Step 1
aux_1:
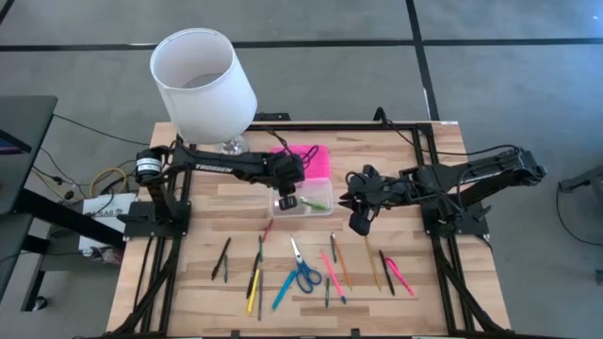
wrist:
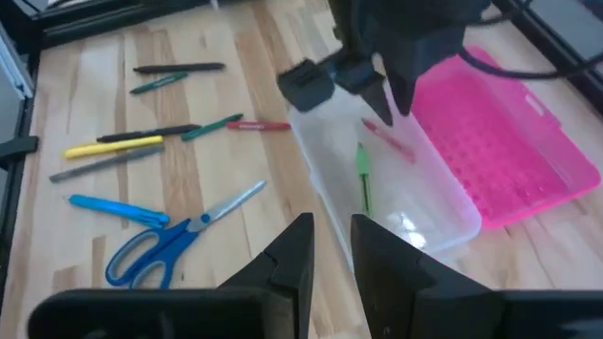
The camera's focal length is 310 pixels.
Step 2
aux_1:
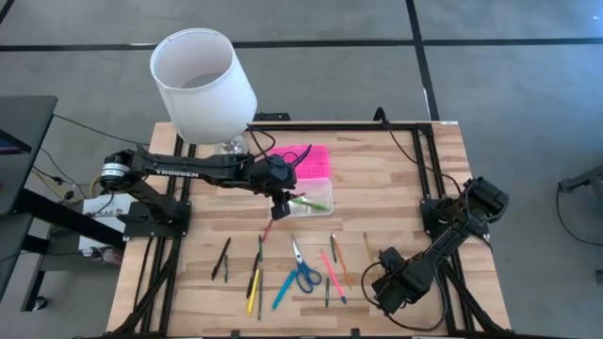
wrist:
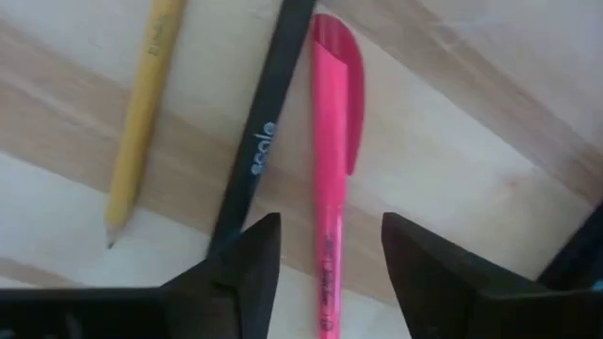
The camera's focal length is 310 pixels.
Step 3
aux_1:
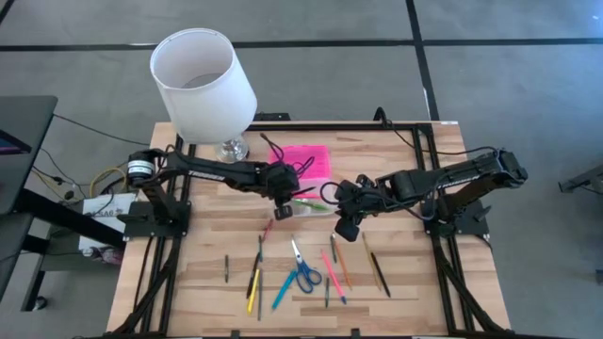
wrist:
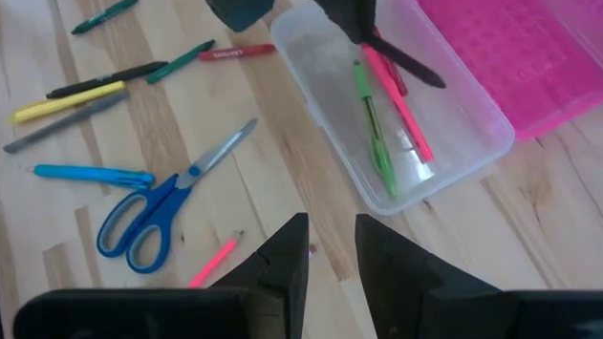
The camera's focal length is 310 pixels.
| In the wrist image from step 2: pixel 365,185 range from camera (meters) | 0.123 |
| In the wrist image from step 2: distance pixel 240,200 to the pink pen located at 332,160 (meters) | 0.036 |
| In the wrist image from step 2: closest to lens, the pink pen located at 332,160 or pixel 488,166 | pink pen located at 332,160 |
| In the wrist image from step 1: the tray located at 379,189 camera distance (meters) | 0.350 |
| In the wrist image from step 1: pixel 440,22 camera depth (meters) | 0.185 |
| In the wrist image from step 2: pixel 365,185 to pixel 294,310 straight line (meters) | 0.064 |
